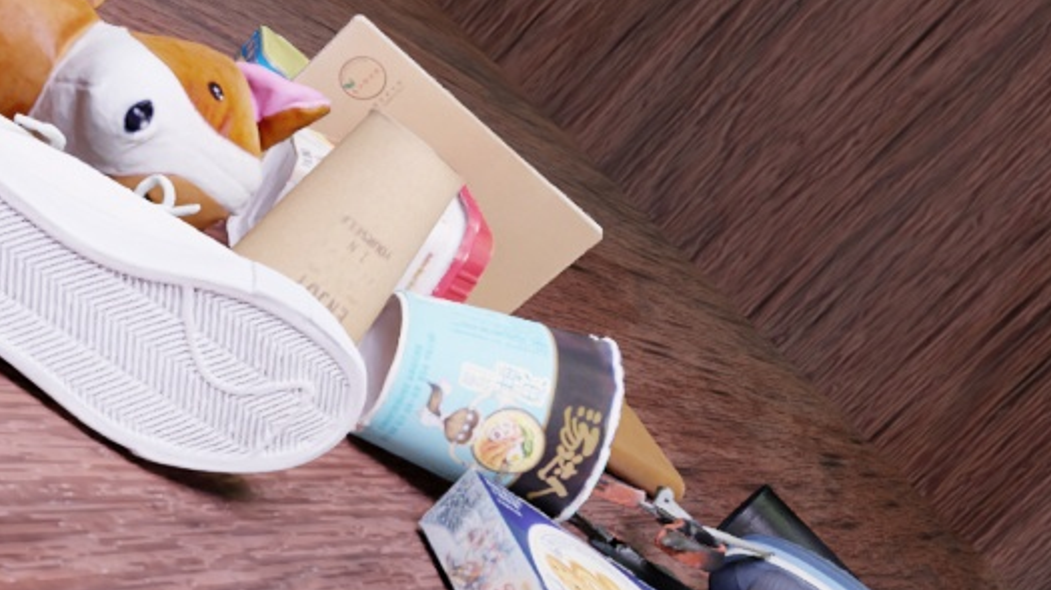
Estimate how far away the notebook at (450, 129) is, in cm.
113.0
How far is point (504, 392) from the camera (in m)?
0.90
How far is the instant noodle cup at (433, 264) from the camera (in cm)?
106.3
